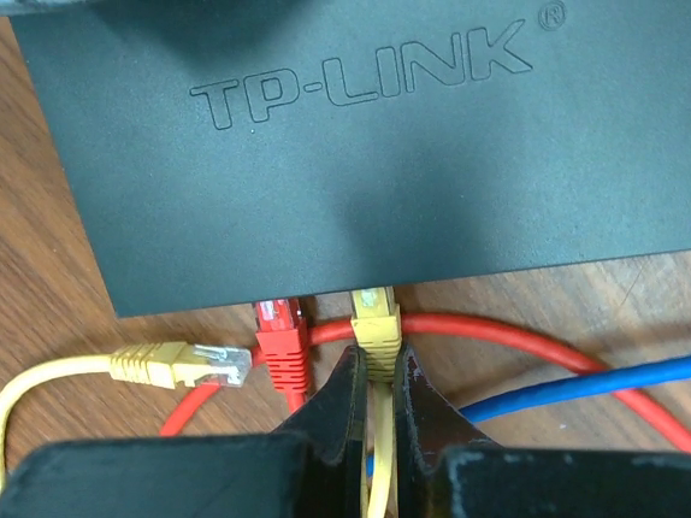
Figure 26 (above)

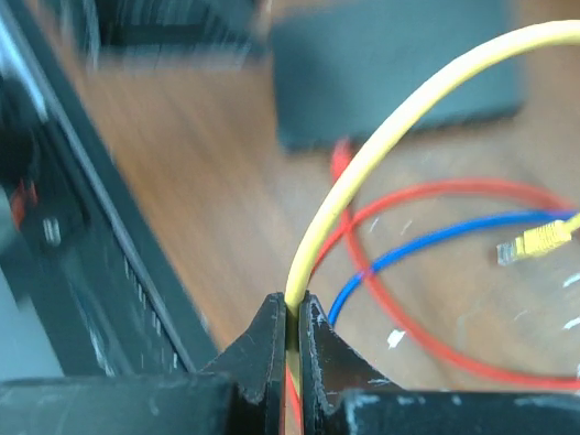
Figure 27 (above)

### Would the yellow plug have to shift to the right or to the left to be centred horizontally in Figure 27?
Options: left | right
left

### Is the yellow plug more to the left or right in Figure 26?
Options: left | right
left

